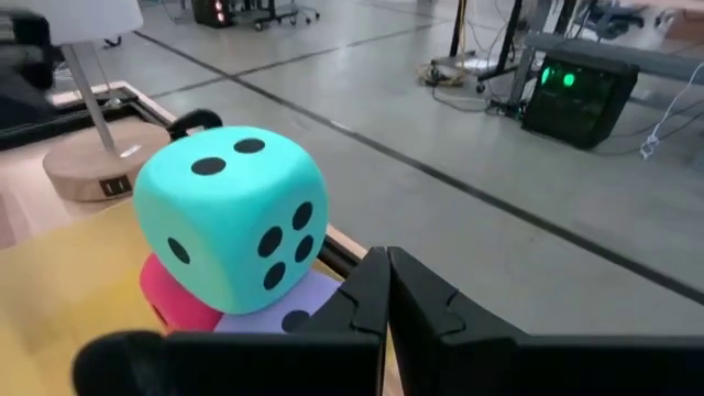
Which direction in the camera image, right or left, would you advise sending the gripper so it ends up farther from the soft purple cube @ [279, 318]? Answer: Right.
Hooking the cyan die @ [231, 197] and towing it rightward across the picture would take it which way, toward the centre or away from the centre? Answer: Toward the centre.
